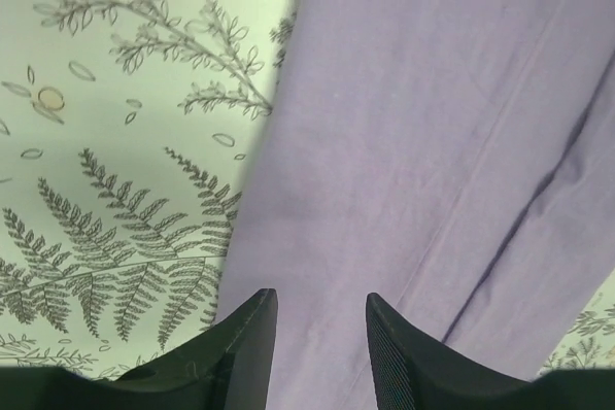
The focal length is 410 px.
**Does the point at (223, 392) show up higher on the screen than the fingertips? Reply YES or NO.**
NO

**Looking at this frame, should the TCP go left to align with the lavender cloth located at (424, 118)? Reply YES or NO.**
NO

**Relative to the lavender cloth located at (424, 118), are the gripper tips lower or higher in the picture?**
lower

